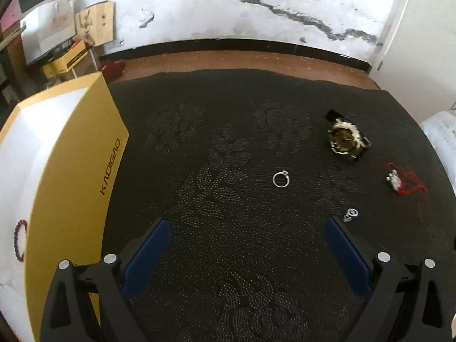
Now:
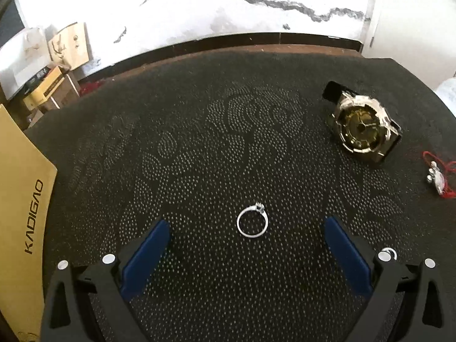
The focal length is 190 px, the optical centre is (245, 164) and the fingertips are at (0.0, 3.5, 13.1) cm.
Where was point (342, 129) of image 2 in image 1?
[332, 140]
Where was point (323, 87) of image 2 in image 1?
[326, 112]
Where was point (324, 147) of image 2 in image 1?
[321, 148]
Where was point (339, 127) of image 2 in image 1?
[331, 138]
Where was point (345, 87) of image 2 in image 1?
[339, 114]
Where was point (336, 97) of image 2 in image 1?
[332, 120]
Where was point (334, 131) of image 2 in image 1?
[328, 140]
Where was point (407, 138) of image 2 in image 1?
[378, 152]
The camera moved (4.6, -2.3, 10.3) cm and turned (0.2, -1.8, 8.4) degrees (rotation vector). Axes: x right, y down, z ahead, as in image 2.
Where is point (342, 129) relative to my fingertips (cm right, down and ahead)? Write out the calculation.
Same point in image 1: (332, 140)
Lens distortion: too large to triangulate
Depth by eye ≈ 13.6 cm
Right of the camera ≈ 7.8 cm
Down from the camera ≈ -2.7 cm
From the fingertips = (right, down, depth) - fingertips = (7.8, -2.7, 13.6) - (0.0, 3.5, 13.1) = (7.8, -6.2, 0.5) cm
Between the fingers? no
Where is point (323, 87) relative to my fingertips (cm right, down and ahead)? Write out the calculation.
Same point in image 1: (326, 112)
Lens distortion: too large to triangulate
Depth by eye ≈ 19.5 cm
Right of the camera ≈ 9.1 cm
Down from the camera ≈ -8.9 cm
From the fingertips = (right, down, depth) - fingertips = (9.1, -8.9, 19.5) - (0.0, 3.5, 13.1) = (9.1, -12.4, 6.4) cm
Between the fingers? no
